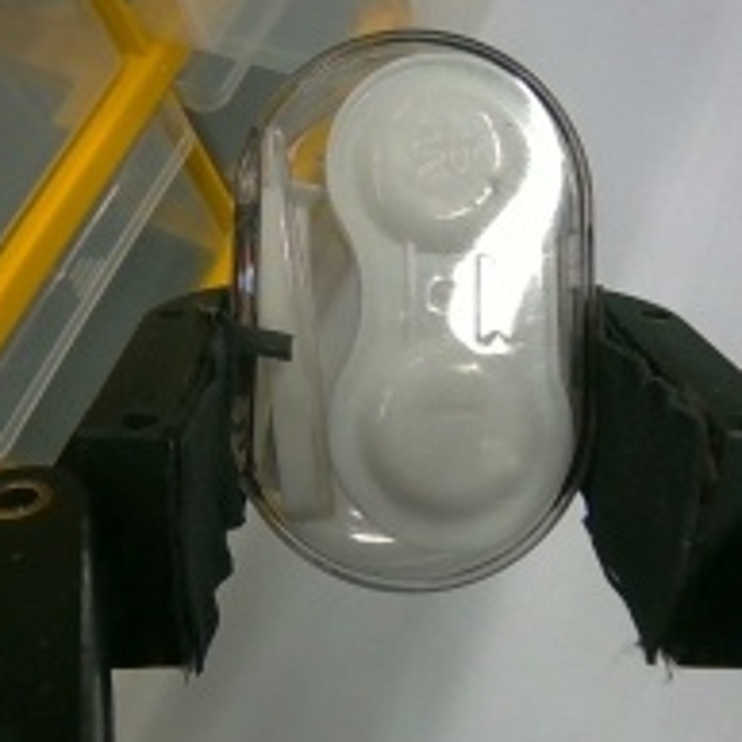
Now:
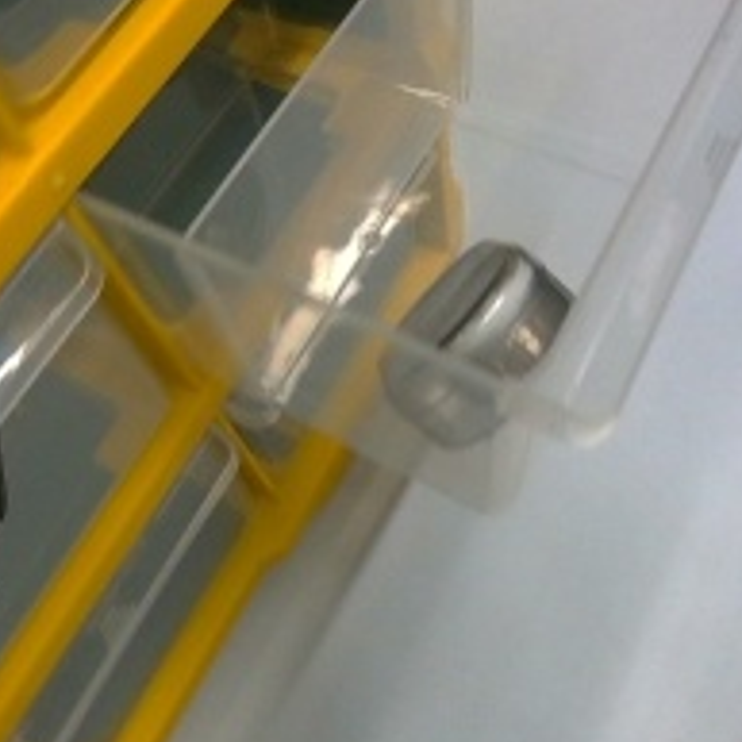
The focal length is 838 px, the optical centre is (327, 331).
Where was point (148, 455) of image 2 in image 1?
[100, 116]
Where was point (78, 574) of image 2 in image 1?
[42, 218]
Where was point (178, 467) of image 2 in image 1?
[132, 132]
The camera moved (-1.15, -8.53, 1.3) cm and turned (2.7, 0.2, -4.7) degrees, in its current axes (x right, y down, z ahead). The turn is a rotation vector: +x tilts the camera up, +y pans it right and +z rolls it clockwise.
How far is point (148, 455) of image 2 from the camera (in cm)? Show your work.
In image 1: (100, 116)
Lens distortion: small
Corrected for the turn = (100, 116) rotated by (-2.7, -0.2, 4.7) degrees = (116, 140)
Disparity in y = 140 − 455 = -315 px
Pixels from centre = 140 − 331 = -191 px
Depth = (focal length × move down − pixels from centre × move ahead) / disparity = (838 × (-8.53) − (-191) × 1.3) / (-315) = (-7148.14 − (-248.3)) / (-315) = -6899.84 / (-315) = 21.9 cm
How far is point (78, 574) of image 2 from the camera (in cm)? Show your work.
In image 1: (42, 218)
Lens distortion: small
Corrected for the turn = (42, 218) rotated by (-2.7, -0.2, 4.7) degrees = (49, 235)
Disparity in y = 235 − 574 = -339 px
Pixels from centre = 235 − 331 = -96 px
Depth = (focal length × move down − pixels from centre × move ahead) / disparity = (838 × (-8.53) − (-96) × 1.3) / (-339) = (-7148.14 − (-124.8)) / (-339) = -7023.34 / (-339) = 20.7 cm
